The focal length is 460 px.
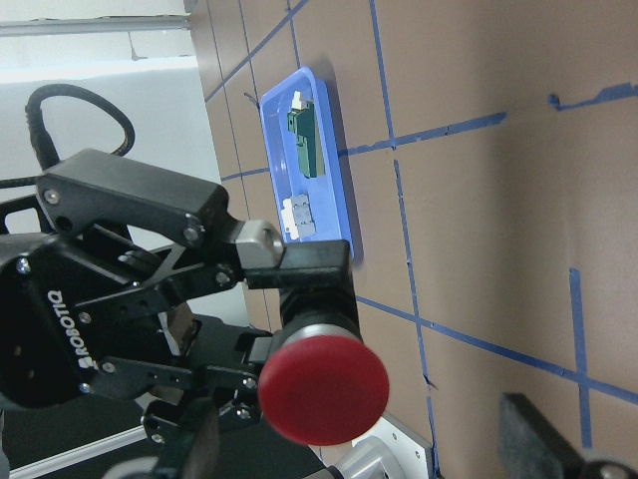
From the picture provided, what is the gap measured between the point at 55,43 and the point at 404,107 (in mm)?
1515

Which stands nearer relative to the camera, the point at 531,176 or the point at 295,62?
the point at 531,176

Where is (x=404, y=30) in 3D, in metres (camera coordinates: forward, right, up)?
(0.526, 0.094, 0.237)

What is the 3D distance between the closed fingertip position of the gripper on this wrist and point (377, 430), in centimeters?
68.9

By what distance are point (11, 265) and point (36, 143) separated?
0.090 metres

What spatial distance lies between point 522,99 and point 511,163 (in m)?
0.058

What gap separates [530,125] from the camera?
40.4 centimetres

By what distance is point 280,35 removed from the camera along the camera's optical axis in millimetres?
825

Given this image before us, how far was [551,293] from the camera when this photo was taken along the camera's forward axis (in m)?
0.423

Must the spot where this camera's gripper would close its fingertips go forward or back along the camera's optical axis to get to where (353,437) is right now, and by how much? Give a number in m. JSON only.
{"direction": "back", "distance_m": 0.030}

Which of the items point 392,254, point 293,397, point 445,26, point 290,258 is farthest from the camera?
point 392,254

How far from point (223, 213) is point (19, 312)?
88 mm

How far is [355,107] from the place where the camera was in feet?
2.146

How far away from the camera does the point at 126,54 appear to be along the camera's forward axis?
179.9 centimetres

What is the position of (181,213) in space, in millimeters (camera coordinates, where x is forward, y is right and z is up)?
(155, -46, 9)

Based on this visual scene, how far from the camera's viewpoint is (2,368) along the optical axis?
17.0 centimetres

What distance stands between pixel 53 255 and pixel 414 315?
52.4 cm

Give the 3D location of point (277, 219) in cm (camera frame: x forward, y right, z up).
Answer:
(104.2, -9.8, 4.6)

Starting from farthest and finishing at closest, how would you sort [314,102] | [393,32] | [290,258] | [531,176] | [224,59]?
[224,59]
[314,102]
[393,32]
[531,176]
[290,258]

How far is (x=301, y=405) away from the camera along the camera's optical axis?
0.127 metres

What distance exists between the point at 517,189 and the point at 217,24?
0.947 m

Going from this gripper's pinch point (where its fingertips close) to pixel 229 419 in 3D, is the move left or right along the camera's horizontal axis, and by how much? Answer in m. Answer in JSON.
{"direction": "left", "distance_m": 0.051}

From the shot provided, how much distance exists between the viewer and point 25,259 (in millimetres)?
174

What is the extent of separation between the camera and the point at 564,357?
16.69 inches

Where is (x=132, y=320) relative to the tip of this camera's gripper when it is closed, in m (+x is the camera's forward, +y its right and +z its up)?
(0.021, -0.085, 0.026)

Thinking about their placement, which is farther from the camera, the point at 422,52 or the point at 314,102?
the point at 314,102

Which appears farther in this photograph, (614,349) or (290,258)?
(614,349)
